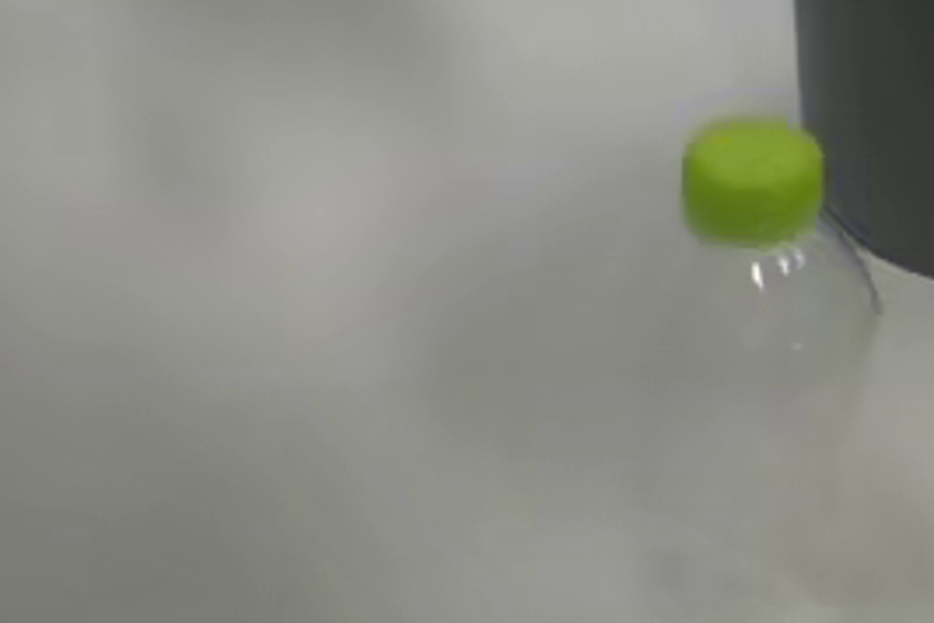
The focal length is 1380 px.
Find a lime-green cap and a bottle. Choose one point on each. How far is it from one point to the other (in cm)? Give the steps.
Lime-green cap: pixel (750, 183), depth ≈ 30.0 cm
Bottle: pixel (767, 330), depth ≈ 31.8 cm
Difference across the image ≈ 3.2 cm
Depth difference = 31.8 - 30.0 = 1.8 cm
Total distance = √(difference across the image² + depth difference²) = √(3.2² + 1.8²) = 3.7 cm
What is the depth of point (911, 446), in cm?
50.3
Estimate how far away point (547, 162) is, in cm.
64.2
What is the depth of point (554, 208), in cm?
61.8
